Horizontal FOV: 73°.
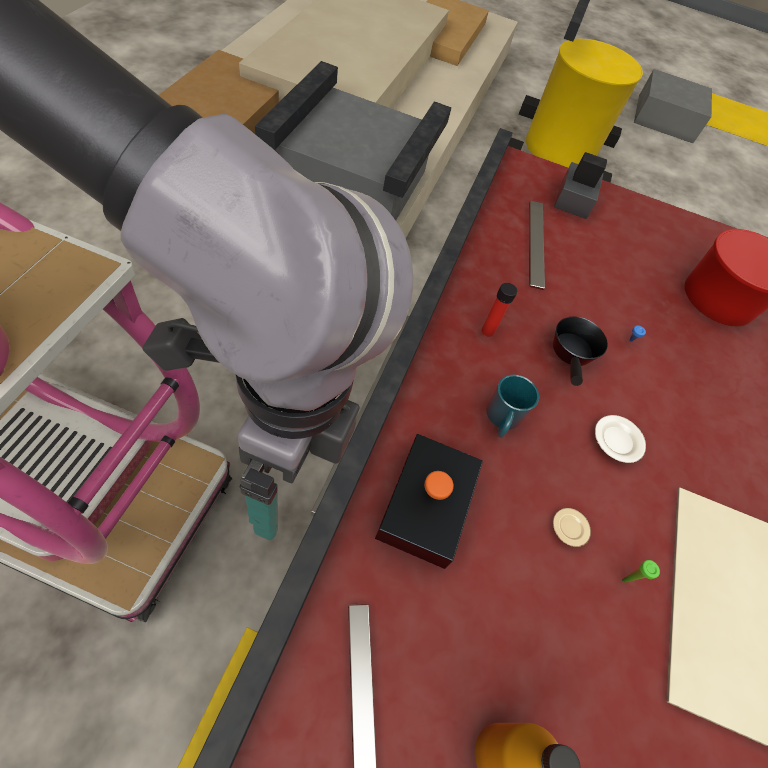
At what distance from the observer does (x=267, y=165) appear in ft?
0.699

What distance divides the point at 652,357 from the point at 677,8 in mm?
5220

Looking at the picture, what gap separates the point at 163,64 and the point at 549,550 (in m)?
3.339

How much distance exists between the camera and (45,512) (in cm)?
84.4

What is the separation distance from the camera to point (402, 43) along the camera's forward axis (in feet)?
8.945

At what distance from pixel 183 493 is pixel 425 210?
5.937 ft

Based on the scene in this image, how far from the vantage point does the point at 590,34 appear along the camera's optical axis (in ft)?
13.337

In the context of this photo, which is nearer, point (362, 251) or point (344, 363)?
point (362, 251)

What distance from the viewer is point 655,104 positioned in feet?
10.779

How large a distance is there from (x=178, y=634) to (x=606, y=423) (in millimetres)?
1263

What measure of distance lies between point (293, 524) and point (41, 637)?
72.4 cm

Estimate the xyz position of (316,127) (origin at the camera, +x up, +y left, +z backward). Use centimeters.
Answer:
(102.5, 27.0, -208.9)

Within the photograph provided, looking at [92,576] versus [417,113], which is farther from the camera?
[417,113]

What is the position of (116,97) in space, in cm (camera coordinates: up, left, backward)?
(11.4, 10.6, -20.7)

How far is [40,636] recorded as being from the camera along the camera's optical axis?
4.617 feet

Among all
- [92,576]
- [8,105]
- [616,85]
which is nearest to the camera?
[8,105]

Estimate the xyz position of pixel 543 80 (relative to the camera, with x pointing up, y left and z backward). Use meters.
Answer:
(2.057, -1.081, -3.542)

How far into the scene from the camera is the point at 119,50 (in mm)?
2980

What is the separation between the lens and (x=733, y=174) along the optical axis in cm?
324.4

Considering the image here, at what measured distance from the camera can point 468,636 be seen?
77.0 cm

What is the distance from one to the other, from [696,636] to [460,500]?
0.419 meters

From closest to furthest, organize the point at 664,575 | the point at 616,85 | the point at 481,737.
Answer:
the point at 481,737 < the point at 664,575 < the point at 616,85

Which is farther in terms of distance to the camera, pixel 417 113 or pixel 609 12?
pixel 609 12
